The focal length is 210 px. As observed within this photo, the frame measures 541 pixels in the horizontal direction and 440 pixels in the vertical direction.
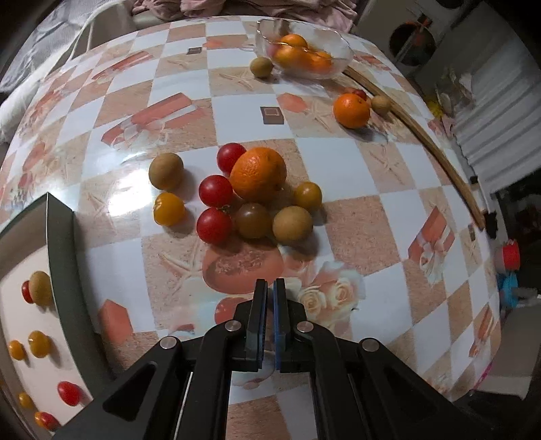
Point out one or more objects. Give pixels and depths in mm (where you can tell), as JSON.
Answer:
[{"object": "glass bowl", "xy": [341, 50]}, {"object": "dark tomato", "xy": [253, 220], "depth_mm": 124}, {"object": "white tray", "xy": [61, 257]}, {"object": "brown fruit", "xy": [40, 288]}, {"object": "wooden stick", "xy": [422, 135], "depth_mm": 208}]

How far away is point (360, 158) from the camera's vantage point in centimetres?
18.0

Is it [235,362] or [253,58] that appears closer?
[235,362]

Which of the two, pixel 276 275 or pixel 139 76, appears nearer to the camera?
pixel 276 275

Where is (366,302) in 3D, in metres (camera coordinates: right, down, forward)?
(0.072, 0.055, 0.142)

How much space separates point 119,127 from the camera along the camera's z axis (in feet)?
0.464

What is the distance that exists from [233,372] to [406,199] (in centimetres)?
21.6

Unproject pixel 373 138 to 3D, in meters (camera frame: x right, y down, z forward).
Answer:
(0.112, -0.102, 0.194)

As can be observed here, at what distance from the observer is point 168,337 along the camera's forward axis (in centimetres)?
6.8

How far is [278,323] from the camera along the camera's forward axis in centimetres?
8.2

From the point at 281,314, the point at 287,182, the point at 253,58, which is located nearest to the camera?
the point at 281,314

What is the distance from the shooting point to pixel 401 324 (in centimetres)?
14.3

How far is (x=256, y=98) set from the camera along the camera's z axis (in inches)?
6.96

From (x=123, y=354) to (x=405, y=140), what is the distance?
358mm

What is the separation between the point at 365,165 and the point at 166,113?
7.67 inches

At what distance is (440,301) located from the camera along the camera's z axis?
158 millimetres

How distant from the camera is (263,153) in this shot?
0.120 m

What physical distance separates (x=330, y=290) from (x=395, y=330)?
0.076m
